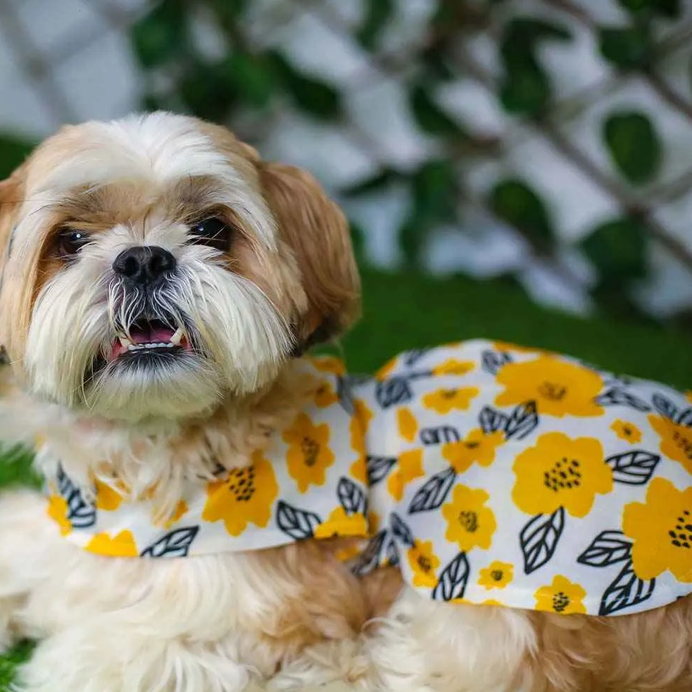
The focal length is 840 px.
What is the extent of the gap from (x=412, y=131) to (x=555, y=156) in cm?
58

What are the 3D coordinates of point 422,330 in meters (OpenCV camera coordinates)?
(0.24, -0.05, 2.72)

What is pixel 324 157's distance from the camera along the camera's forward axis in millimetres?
3444

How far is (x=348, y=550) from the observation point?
1.41 meters

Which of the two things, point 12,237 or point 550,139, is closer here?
point 12,237

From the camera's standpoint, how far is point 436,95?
3.12m

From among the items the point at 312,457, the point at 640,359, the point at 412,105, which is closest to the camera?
the point at 312,457

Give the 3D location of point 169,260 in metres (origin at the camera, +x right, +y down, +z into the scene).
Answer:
(-0.24, -0.12, 1.17)

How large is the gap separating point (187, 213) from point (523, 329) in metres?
1.73

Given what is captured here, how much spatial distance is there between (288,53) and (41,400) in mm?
2415

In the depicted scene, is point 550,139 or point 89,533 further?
point 550,139

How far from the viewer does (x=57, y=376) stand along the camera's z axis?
1143 millimetres

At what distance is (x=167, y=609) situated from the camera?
51.5 inches

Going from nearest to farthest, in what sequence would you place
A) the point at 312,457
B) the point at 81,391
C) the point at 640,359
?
1. the point at 81,391
2. the point at 312,457
3. the point at 640,359

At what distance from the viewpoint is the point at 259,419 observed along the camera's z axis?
135cm

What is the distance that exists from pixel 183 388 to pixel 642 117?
2075 millimetres

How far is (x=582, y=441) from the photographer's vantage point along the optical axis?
51.7 inches

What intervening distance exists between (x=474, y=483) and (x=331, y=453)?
0.79 feet

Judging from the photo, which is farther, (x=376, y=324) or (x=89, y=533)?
(x=376, y=324)

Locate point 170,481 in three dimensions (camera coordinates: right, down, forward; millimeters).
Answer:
(-273, 212, 1316)

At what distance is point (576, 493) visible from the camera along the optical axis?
1256 millimetres

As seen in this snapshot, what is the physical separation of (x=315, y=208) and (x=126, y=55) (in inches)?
110

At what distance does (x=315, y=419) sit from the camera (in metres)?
1.44
